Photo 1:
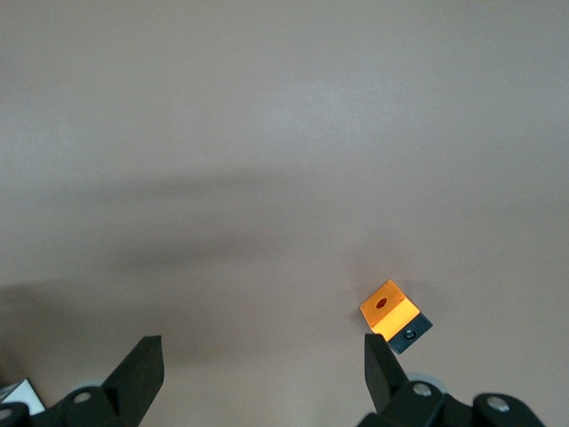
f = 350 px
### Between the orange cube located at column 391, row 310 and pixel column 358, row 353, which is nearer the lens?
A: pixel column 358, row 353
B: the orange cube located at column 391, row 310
B: the orange cube located at column 391, row 310

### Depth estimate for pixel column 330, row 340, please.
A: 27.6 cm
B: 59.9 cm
B: 59.9 cm

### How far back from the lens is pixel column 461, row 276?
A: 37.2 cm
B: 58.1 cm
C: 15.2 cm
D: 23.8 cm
B: 58.1 cm

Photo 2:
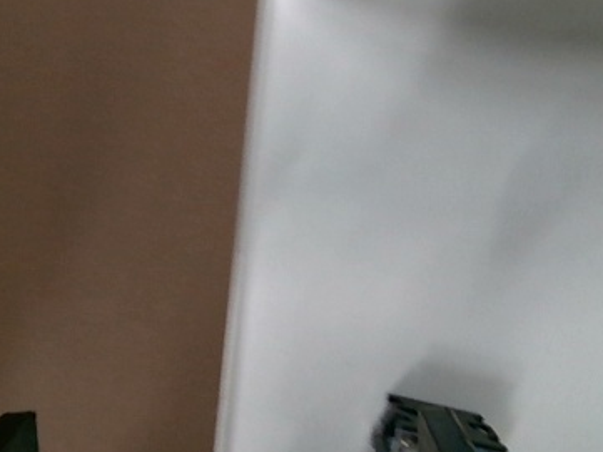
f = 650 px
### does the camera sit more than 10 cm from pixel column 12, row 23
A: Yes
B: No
A: Yes

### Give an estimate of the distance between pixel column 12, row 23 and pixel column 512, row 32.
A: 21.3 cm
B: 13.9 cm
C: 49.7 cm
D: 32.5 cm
A: 21.3 cm

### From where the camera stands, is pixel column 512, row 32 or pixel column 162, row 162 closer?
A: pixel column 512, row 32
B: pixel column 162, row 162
A: pixel column 512, row 32

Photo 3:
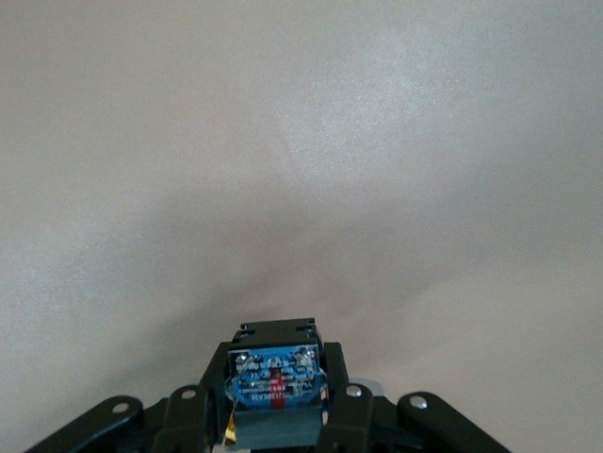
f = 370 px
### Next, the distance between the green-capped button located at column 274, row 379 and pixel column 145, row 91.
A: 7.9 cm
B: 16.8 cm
B: 16.8 cm

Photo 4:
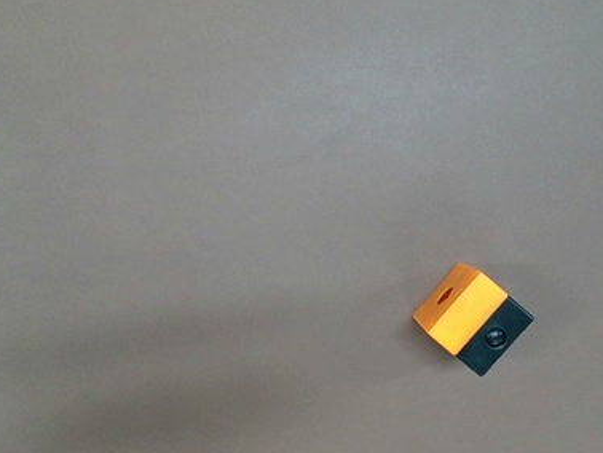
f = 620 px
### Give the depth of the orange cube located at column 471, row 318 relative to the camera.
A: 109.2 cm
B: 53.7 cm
B: 53.7 cm

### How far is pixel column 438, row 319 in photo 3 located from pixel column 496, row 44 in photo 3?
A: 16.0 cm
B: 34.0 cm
A: 16.0 cm

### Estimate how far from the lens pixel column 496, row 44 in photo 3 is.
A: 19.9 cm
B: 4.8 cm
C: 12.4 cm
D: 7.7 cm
A: 19.9 cm

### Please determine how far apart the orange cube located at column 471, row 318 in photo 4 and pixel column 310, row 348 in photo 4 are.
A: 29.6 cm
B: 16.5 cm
B: 16.5 cm

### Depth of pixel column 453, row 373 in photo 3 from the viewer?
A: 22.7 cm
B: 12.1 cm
A: 22.7 cm

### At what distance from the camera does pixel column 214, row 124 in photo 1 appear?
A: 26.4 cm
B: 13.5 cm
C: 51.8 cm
C: 51.8 cm

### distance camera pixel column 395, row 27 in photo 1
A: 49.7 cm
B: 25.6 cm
A: 49.7 cm

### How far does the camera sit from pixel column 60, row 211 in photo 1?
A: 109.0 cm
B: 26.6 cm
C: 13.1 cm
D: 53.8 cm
D: 53.8 cm

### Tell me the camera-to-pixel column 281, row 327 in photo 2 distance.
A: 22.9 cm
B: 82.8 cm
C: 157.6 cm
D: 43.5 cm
A: 22.9 cm

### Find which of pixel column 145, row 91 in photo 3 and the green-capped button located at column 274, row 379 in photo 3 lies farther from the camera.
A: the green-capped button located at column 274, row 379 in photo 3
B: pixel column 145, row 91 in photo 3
B: pixel column 145, row 91 in photo 3

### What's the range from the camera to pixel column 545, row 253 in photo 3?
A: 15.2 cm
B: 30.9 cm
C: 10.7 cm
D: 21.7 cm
D: 21.7 cm

